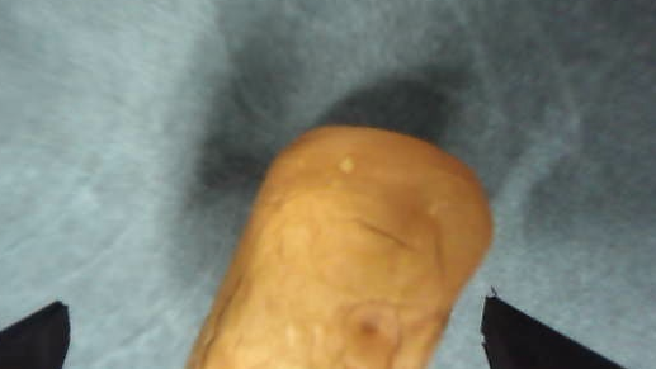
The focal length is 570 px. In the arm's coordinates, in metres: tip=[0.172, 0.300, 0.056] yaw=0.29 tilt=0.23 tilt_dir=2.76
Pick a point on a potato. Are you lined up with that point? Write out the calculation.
Potato: pixel (340, 310)
Spot straight below the gripper: (280, 319)
Offset right in the image ≈ 0.013 m
Offset up in the image ≈ 0.010 m
Image right, in the arm's axes = (cos(yaw), sin(yaw)) = (cos(0.29), sin(0.29)) = (0.958, 0.286)
Image up, in the arm's axes = (-sin(yaw), cos(yaw)) = (-0.286, 0.958)
Move = offset right × image right + offset up × image up = 0.013 × (0.958, 0.286) + 0.010 × (-0.286, 0.958) = (0.010, 0.013) m
Goal = tip + move = (0.172, 0.300) + (0.010, 0.013) = (0.182, 0.313) m
Length of the move = √(0.010² + 0.013²) = 0.016 m
Lined up (within 0.02 m)? 0.016 < 0.02, so yes
